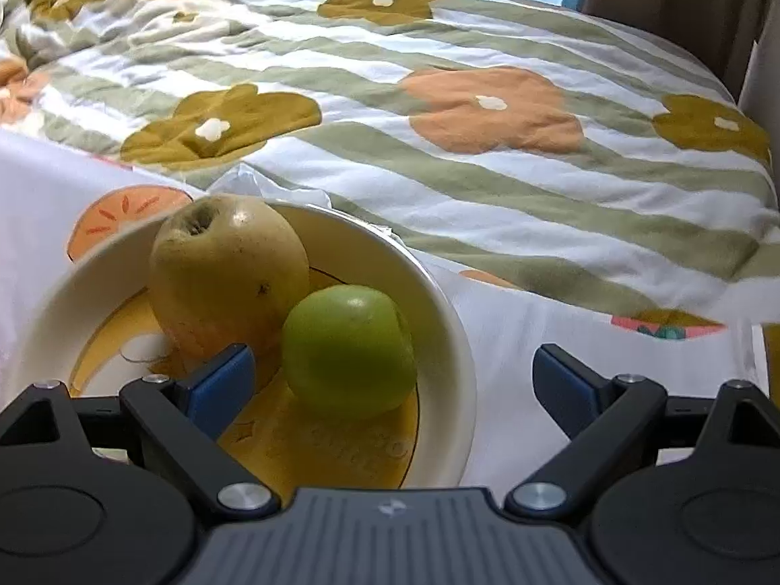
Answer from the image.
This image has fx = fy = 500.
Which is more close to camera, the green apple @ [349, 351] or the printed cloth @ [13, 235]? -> The green apple
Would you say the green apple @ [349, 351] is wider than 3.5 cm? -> Yes
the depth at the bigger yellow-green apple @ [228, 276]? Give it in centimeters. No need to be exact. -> About 19 cm
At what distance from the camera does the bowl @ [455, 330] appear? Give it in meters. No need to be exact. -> About 0.20 m
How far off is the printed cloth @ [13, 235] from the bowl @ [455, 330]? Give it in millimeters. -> About 299 mm
